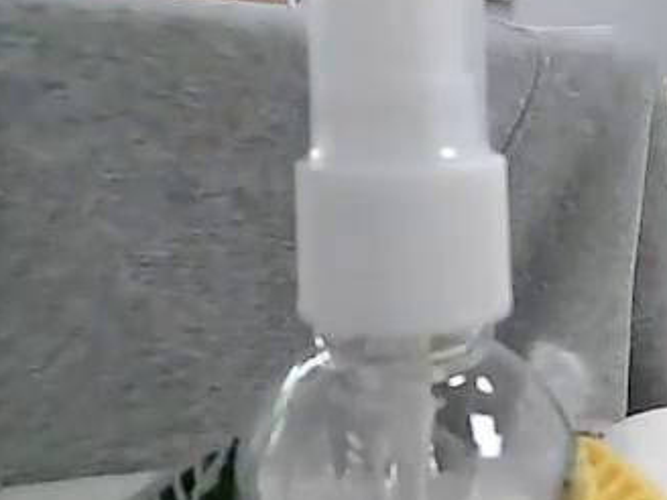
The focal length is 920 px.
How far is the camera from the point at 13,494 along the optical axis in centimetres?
38.1

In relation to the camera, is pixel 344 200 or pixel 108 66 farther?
pixel 108 66

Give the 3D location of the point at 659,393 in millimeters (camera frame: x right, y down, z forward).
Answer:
(188, 83, 523)

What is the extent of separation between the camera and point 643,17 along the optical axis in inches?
109.94

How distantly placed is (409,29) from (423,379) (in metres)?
0.038

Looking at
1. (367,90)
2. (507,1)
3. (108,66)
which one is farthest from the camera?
(507,1)

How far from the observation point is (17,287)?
1.140 ft

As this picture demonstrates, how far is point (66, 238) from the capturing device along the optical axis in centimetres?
35.2

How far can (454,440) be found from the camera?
0.102 meters

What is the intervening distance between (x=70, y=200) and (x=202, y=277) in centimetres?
6.5

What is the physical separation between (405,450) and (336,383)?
0.011m

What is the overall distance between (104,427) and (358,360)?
305 millimetres

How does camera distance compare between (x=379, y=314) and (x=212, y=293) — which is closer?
(x=379, y=314)

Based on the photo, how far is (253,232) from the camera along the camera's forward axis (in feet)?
1.269

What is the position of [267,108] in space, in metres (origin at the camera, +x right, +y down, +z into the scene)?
(-0.026, -0.057, 0.370)

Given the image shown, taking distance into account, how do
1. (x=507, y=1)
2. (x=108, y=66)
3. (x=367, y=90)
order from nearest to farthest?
(x=367, y=90), (x=108, y=66), (x=507, y=1)

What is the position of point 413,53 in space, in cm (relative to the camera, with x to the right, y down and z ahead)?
(0.8, -2.0, 9.4)

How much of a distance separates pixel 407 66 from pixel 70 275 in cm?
28.4

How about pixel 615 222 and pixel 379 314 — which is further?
pixel 615 222

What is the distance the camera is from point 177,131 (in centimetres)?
35.9

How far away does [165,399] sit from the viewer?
396 millimetres

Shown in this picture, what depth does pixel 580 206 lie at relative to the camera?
17.52 inches

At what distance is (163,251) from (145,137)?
0.048m
